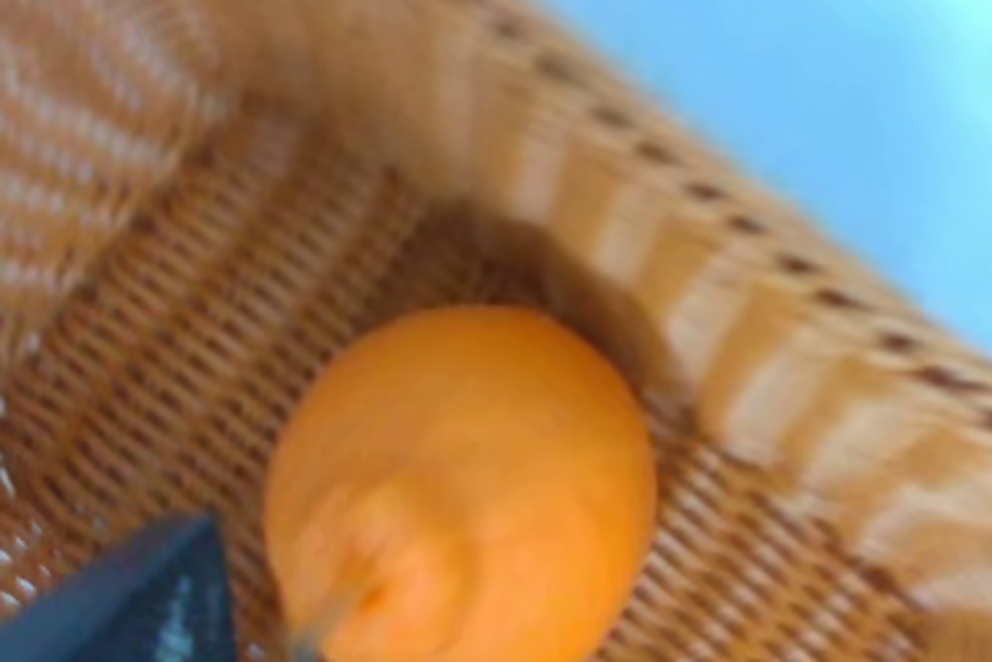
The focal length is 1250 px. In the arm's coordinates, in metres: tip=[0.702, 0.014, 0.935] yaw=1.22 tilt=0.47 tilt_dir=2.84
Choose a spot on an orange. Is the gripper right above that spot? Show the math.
Orange: pixel (465, 502)
Going straight down, the gripper lands at: (667, 460)
Offset right in the picture ≈ -0.039 m
Offset up in the picture ≈ -0.004 m
Picture right, in the arm's axes = (cos(yaw), sin(yaw)) = (cos(1.22), sin(1.22)) = (0.344, 0.939)
Picture up, in the arm's axes = (-sin(yaw), cos(yaw)) = (-0.939, 0.344)
Move = offset right × picture right + offset up × picture up = -0.039 × (0.344, 0.939) + (-0.004) × (-0.939, 0.344) = (-0.010, -0.038) m
New position = tip + move = (0.702, 0.014) + (-0.010, -0.038) = (0.692, -0.024) m
Length of the move = √((-0.010)² + (-0.038)²) = 0.039 m
Lined up (within 0.02 m)? 0.039 ≥ 0.02, so no
